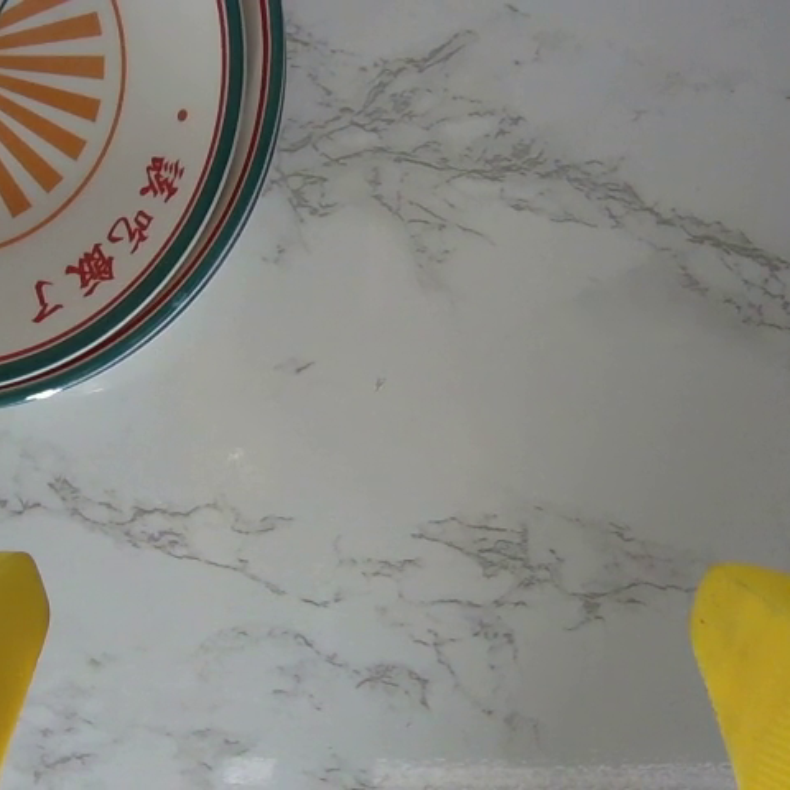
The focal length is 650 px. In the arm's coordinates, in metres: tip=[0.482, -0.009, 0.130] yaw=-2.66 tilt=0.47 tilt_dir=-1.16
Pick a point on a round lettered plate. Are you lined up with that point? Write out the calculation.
Round lettered plate: at (38, 147)
Going straight down, the gripper lands at: (358, 467)
Gap right in the picture ≈ -0.095 m
Gap up in the picture ≈ 0.096 m
Picture right, in the arm's axes = (cos(yaw), sin(yaw)) = (cos(-2.66), sin(-2.66)) = (-0.886, -0.463)
Picture up, in the arm's axes = (-sin(yaw), cos(yaw)) = (0.463, -0.886)
Move = gap right × picture right + gap up × picture up = -0.095 × (-0.886, -0.463) + 0.096 × (0.463, -0.886) = (0.129, -0.041) m
New position = tip + move = (0.482, -0.009) + (0.129, -0.041) = (0.611, -0.050) m
Distance to move = √(0.129² + (-0.041)²) = 0.135 m
Lined up (within 0.02 m)? 0.135 ≥ 0.02, so no
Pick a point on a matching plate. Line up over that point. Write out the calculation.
Matching plate: at (180, 204)
Going straight down, the gripper lands at: (358, 467)
Gap right in the picture ≈ -0.050 m
Gap up in the picture ≈ 0.077 m
Picture right, in the arm's axes = (cos(yaw), sin(yaw)) = (cos(-2.66), sin(-2.66)) = (-0.886, -0.463)
Picture up, in the arm's axes = (-sin(yaw), cos(yaw)) = (0.463, -0.886)
Move = gap right × picture right + gap up × picture up = -0.050 × (-0.886, -0.463) + 0.077 × (0.463, -0.886) = (0.080, -0.045) m
New position = tip + move = (0.482, -0.009) + (0.080, -0.045) = (0.562, -0.054) m
Distance to move = √(0.080² + (-0.045)²) = 0.092 m
Lined up to begin with (within 0.02 m)? 0.092 ≥ 0.02, so no
